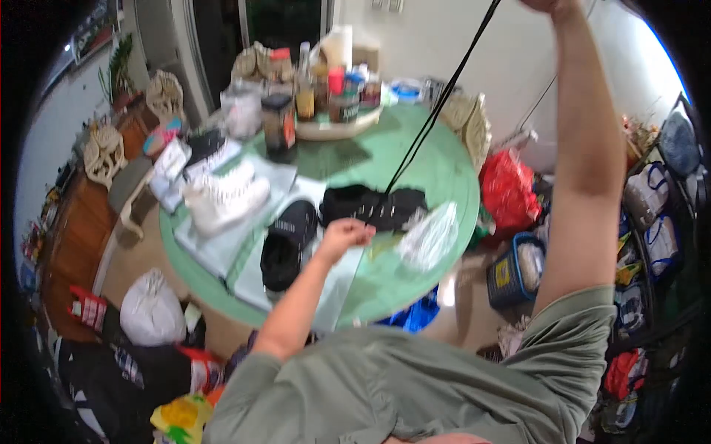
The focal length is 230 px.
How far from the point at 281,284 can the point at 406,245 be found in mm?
315

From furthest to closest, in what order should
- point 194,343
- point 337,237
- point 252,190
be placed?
point 194,343
point 252,190
point 337,237

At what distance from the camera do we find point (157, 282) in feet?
2.790

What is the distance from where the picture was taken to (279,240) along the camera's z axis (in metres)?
0.458

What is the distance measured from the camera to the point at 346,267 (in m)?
0.571

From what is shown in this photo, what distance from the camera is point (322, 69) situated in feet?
2.436

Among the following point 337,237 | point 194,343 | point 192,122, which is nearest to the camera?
point 337,237

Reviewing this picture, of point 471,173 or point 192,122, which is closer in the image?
point 471,173

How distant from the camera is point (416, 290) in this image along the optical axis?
57.1cm

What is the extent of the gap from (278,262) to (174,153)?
58.1 cm

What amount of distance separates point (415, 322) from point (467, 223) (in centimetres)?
57.0

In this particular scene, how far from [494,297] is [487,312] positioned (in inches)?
4.58

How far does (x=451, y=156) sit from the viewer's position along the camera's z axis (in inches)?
34.08

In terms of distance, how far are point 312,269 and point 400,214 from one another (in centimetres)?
30.4

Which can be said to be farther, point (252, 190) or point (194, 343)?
point (194, 343)

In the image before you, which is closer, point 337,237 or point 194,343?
point 337,237

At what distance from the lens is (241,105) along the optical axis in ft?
2.231

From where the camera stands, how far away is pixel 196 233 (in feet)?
1.850

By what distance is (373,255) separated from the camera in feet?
2.037

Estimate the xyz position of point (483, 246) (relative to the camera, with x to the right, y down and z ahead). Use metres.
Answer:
(0.886, 0.126, 1.536)

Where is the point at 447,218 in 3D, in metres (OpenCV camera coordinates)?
(0.231, -0.031, 0.605)

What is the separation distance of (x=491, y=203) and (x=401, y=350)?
1.360 metres

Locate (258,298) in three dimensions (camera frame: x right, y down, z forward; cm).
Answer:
(-27.1, 17.7, 52.3)
